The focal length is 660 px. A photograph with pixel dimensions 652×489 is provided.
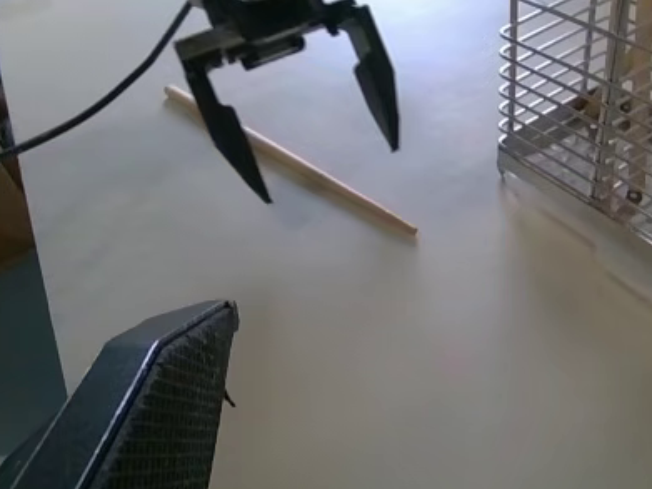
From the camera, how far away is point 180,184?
15.79 inches

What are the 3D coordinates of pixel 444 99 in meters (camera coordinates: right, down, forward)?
(0.076, -0.093, 0.425)

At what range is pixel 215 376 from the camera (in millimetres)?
94

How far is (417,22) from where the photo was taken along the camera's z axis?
1.661 feet

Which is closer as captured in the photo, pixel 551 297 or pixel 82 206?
pixel 551 297

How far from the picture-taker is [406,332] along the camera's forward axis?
0.292 m

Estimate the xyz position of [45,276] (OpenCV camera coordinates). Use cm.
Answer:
(-15.0, 1.7, 36.3)

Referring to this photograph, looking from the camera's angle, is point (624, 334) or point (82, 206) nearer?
point (624, 334)

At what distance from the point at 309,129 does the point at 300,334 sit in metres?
0.166

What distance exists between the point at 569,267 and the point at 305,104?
0.216 meters

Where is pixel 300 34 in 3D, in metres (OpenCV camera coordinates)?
(-0.011, -0.099, 0.318)

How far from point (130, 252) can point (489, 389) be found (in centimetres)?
20.6

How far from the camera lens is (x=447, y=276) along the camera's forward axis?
12.35 inches

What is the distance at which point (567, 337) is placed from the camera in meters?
0.274

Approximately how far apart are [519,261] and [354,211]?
0.095 meters

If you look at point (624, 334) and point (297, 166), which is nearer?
point (624, 334)

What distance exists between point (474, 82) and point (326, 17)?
155 mm

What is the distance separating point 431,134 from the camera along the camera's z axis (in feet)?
1.313

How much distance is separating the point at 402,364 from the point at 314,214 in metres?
0.114

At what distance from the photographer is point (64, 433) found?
0.065 m

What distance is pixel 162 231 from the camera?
373 mm
